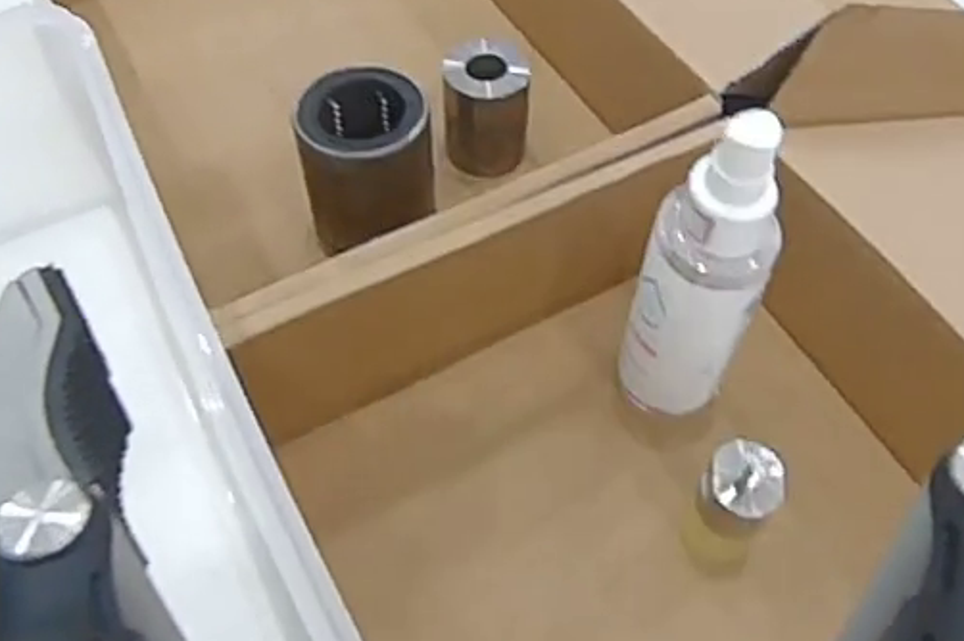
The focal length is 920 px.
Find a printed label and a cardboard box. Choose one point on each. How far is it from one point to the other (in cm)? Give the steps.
Printed label: at (669, 323), depth: about 30.7 cm
Cardboard box: at (477, 567), depth: about 31.1 cm
Gap across the image: about 10.6 cm
Depth gap = 31.1 - 30.7 = 0.4 cm
Total distance = sqrt(gap across the image^2 + depth gap^2) = sqrt(10.6^2 + 0.4^2) = 10.6 cm
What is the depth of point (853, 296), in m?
0.340
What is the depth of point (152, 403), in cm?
34.3
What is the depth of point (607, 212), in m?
0.351
